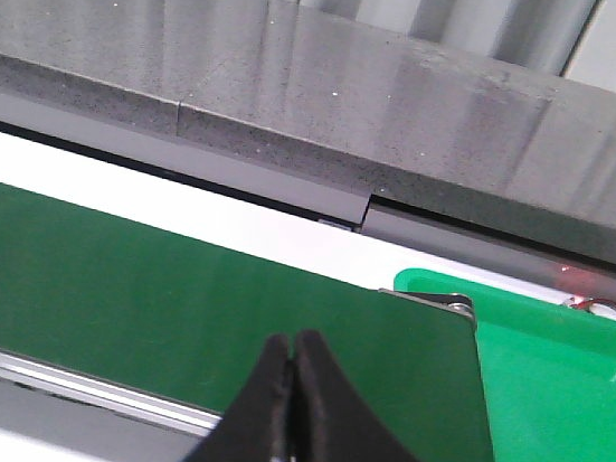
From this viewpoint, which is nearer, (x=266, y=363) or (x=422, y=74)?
(x=266, y=363)

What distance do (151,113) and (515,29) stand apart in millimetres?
800

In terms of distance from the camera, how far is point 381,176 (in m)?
0.58

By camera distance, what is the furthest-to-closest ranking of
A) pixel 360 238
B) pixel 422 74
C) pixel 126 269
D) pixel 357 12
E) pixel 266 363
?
pixel 357 12
pixel 422 74
pixel 360 238
pixel 126 269
pixel 266 363

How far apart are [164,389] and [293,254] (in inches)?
10.51

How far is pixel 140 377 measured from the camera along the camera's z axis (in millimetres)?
312

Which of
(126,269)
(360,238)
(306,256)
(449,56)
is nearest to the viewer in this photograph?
(126,269)

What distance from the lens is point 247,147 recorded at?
582 millimetres

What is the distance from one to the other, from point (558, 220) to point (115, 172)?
0.47 meters

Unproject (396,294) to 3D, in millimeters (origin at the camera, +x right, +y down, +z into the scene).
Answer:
(69, 49, 431)

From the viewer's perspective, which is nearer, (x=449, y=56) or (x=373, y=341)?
(x=373, y=341)

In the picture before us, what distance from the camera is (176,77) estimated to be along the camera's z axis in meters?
0.62

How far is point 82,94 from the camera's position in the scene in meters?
0.58

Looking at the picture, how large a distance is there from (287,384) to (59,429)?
30.7cm

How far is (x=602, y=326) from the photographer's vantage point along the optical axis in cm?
53.4

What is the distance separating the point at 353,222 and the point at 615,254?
270 millimetres

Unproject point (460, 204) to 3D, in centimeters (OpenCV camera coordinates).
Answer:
(15.8, -2.8, 58.0)

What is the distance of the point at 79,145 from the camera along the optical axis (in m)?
0.62

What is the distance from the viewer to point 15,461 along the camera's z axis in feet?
1.06

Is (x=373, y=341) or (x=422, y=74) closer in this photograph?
(x=373, y=341)

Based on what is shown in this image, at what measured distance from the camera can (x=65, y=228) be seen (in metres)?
0.40

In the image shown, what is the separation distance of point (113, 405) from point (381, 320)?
190mm

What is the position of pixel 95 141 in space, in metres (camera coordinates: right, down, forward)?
(-0.237, -0.100, 0.611)
